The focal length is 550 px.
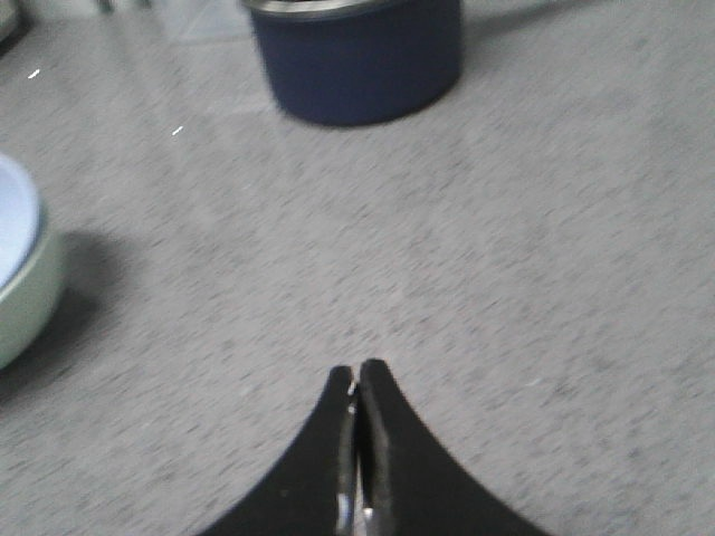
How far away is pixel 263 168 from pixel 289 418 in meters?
0.199

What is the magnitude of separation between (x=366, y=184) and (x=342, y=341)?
123 millimetres

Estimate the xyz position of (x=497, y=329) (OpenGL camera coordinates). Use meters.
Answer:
(0.069, -0.036, -0.265)

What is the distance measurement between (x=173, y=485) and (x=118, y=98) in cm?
38.5

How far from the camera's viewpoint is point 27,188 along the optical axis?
0.956 feet

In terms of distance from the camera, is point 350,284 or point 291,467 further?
point 350,284

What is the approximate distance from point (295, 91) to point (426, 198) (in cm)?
13.4

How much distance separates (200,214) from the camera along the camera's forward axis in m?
0.366

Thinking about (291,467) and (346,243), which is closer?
(291,467)

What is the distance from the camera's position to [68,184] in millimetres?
418

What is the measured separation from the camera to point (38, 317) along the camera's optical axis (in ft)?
0.933

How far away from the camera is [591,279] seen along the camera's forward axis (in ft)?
0.906

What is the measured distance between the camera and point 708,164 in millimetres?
320

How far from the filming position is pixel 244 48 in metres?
0.532

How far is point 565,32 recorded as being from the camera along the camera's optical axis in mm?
453

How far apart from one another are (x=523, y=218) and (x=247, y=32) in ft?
1.198

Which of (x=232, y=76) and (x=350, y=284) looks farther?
(x=232, y=76)

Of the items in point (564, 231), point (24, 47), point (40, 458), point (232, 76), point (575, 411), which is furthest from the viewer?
point (24, 47)

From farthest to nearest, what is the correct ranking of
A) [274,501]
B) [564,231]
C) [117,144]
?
[117,144] > [564,231] > [274,501]

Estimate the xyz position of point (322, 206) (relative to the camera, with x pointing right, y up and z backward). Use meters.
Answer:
(-0.020, 0.031, -0.351)

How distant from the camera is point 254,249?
333 mm

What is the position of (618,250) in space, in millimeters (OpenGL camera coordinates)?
(137, 2, -286)

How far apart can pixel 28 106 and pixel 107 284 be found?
0.970 feet
